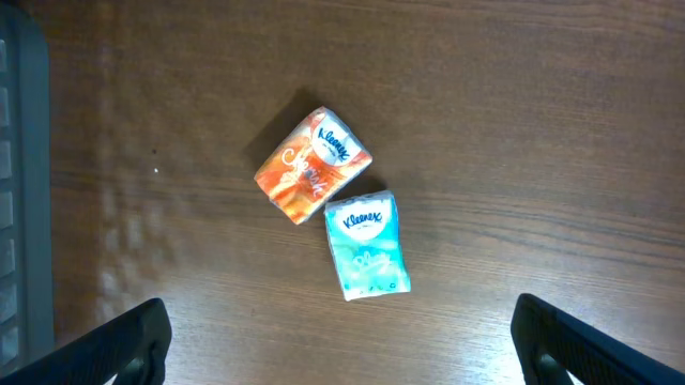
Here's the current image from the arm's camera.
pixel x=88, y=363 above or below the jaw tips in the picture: below
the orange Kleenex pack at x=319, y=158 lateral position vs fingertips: left: 0.017 meters
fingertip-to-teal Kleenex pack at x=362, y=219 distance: 0.158 meters
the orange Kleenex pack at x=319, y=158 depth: 0.253 meters
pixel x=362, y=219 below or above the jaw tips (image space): above
